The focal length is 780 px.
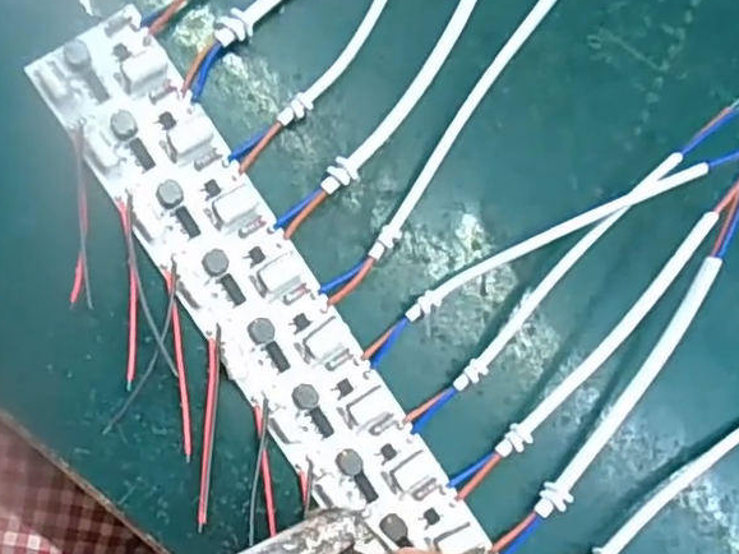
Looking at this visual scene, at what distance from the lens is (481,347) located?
0.807ft

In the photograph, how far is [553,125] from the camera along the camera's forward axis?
267 mm

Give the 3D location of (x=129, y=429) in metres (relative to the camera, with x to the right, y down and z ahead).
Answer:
(-0.071, 0.045, 0.222)

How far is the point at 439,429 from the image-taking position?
245 mm

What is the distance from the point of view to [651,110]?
27.5 centimetres

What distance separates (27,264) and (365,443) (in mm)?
115

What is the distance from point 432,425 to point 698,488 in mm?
92

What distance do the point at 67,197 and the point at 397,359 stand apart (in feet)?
0.363

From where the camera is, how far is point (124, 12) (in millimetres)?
231

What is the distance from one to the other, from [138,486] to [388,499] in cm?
7.6

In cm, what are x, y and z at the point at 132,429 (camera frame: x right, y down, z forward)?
(-7.1, 4.5, 22.2)

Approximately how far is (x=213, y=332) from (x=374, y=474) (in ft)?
0.216

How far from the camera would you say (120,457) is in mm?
221

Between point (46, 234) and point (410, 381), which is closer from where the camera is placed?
point (46, 234)

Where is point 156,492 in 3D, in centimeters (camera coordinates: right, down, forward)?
(-6.3, 6.4, 22.2)

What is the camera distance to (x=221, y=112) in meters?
0.239

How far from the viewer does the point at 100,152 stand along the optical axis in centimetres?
22.2

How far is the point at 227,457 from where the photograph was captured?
22.8 cm

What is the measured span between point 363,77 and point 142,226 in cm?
8.4
